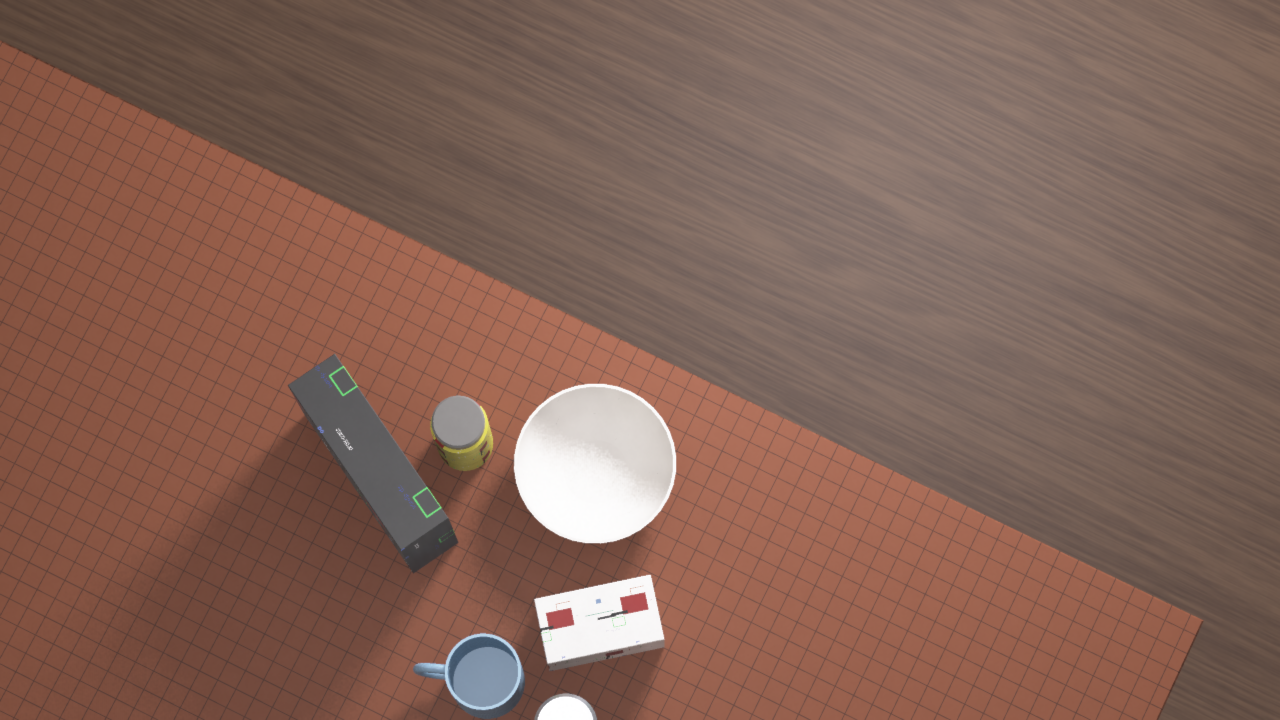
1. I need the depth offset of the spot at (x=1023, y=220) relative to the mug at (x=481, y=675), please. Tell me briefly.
by 0.9 m
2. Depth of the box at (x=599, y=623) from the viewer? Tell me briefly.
That's 3.4 m.
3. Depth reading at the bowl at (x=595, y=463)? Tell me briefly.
Roughly 3.5 m from the viewpoint.
